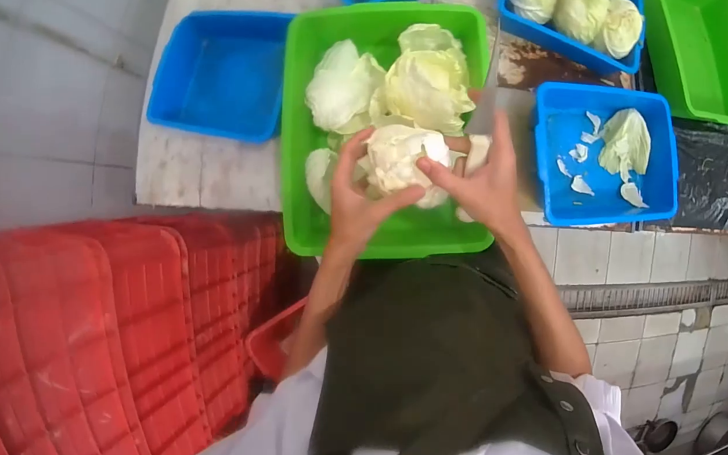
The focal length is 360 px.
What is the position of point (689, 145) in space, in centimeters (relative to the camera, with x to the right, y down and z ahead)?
(74.3, -18.8, 55.0)

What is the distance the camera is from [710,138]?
536 mm

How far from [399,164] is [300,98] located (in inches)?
9.75

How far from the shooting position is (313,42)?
521 millimetres

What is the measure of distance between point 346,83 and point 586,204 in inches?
19.66

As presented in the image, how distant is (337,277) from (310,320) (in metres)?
0.068

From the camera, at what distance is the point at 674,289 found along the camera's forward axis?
1393 mm

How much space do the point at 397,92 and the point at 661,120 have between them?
0.513 meters

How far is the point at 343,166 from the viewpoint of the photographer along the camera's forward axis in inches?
17.10

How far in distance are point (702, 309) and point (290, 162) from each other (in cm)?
231.5

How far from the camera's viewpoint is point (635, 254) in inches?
55.79

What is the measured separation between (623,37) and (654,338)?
1.758 m

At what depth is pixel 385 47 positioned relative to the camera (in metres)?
0.595

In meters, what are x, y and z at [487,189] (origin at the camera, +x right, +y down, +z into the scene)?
(0.130, -0.041, 0.362)

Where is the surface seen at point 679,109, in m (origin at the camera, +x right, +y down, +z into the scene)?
(0.617, -0.236, 0.472)

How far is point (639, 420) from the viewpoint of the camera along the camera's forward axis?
1.392 meters

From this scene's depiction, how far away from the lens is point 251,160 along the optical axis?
2.147ft

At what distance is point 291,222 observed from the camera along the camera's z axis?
0.535 m
